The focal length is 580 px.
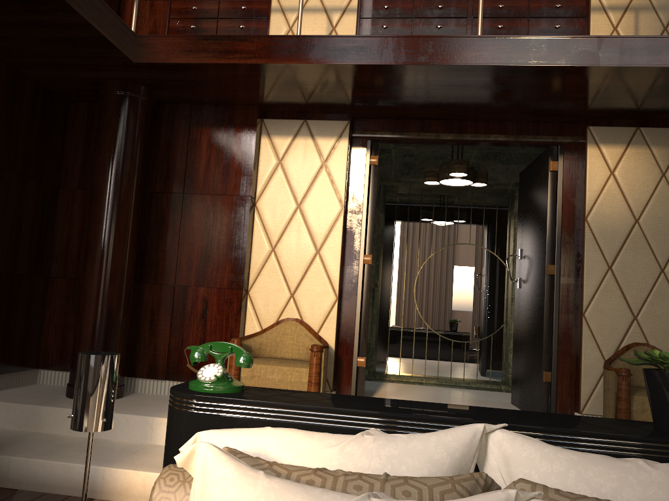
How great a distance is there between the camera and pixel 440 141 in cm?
388

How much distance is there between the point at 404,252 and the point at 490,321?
3.38ft

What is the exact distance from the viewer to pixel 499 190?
5398 mm

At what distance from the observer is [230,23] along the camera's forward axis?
408cm

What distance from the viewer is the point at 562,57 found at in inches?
116

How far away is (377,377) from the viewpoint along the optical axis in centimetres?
531

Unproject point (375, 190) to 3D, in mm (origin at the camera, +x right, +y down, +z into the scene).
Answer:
(277, -410, 3932)

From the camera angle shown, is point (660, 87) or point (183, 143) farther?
point (183, 143)

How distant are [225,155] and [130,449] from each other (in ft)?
6.20

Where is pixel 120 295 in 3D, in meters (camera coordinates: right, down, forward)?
(-1.29, 0.27, 3.49)

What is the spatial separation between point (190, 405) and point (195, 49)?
2.33m

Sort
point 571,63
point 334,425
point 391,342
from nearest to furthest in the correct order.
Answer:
point 334,425 → point 571,63 → point 391,342

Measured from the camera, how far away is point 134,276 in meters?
3.81

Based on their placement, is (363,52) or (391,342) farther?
(391,342)

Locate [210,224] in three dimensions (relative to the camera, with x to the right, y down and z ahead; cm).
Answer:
(-81, -17, 377)

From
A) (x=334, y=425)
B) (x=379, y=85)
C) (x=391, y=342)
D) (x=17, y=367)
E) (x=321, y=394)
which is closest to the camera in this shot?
(x=334, y=425)

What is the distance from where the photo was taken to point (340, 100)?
3.64 meters

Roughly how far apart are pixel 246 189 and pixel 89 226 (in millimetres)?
982

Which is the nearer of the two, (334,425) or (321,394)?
(334,425)

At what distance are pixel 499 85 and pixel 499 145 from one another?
0.71 metres

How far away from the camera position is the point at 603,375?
126 inches

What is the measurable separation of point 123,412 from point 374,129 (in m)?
2.35

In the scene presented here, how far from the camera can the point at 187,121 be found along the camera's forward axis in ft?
12.7
